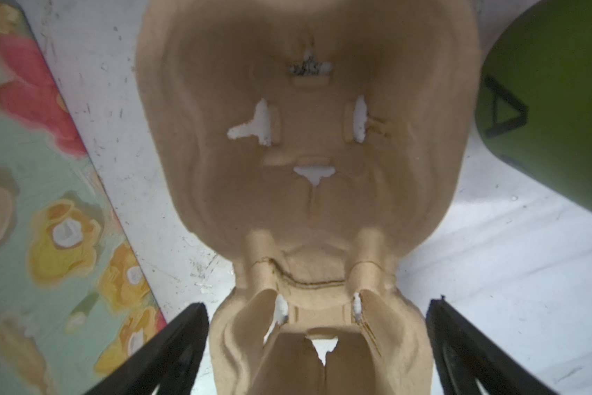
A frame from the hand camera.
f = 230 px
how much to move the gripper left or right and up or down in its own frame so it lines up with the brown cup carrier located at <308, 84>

0.1 inches to the left / 3.0 inches up

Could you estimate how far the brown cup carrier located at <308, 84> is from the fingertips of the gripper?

3.7 inches

